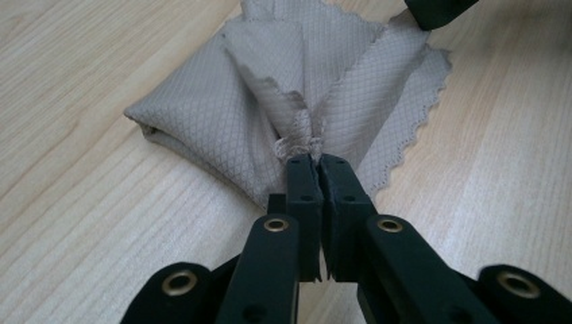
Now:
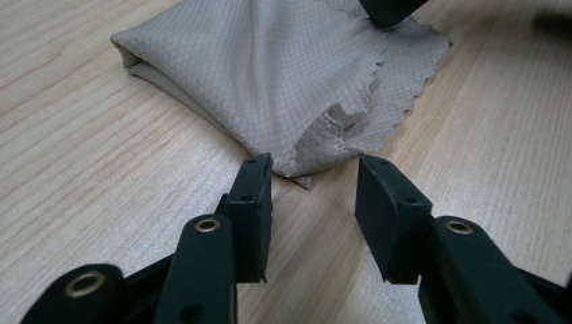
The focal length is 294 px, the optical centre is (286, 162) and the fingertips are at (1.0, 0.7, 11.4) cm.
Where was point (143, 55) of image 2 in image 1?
[157, 126]
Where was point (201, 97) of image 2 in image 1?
[219, 165]
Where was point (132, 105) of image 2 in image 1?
[158, 177]
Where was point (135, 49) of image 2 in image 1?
[149, 121]
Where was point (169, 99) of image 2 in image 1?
[191, 166]
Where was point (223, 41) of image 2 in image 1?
[234, 101]
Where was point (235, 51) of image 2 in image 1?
[248, 112]
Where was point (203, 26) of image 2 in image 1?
[211, 86]
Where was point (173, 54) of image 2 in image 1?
[186, 124]
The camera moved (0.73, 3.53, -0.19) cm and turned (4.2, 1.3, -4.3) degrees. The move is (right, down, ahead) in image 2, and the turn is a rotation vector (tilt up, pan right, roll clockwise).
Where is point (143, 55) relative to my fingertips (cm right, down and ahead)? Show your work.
Match in image 1: (157, 126)
Lens distortion: small
Corrected for the turn = (157, 126) rotated by (-4.2, -1.3, 4.3) degrees = (152, 138)
Shift in y = 138 - 55 = 83 px
Pixels from centre = 138 - 162 = -24 px
Depth = (focal length * move down - pixels from centre * move ahead) / shift = (294 * 3.53 - (-24) * (-0.19)) / 83 = (1037.82 - 4.56) / 83 = 1033.26 / 83 = 12.4 cm
Right of the camera = (x - centre x) * depth / focal length = (143 - 286) * 12.4 / 294 = -6.0 cm
Down from the camera = (y - centre y) * depth / focal length = (55 - 162) * 12.4 / 294 = -4.5 cm
Offset = (right, down, depth) - fingertips = (-6.0, -4.5, 12.4) - (1.0, 0.7, 11.4) = (-7.0, -5.2, 1.0) cm
Between the fingers? no
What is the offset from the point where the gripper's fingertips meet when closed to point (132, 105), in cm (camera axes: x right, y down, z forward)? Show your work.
Match in image 1: (158, 177)
Lens distortion: small
Corrected for the turn = (158, 177) rotated by (-4.2, -1.3, 4.3) degrees = (148, 189)
Shift in y = 189 - 105 = 84 px
Pixels from centre = 189 - 162 = 27 px
Depth = (focal length * move down - pixels from centre * move ahead) / shift = (294 * 3.53 - 27 * (-0.19)) / 84 = (1037.82 - (-5.13)) / 84 = 1042.95 / 84 = 12.4 cm
Right of the camera = (x - centre x) * depth / focal length = (132 - 286) * 12.4 / 294 = -6.5 cm
Down from the camera = (y - centre y) * depth / focal length = (105 - 162) * 12.4 / 294 = -2.4 cm
Offset = (right, down, depth) - fingertips = (-6.5, -2.4, 12.4) - (1.0, 0.7, 11.4) = (-7.5, -3.1, 1.0) cm
Between the fingers? no
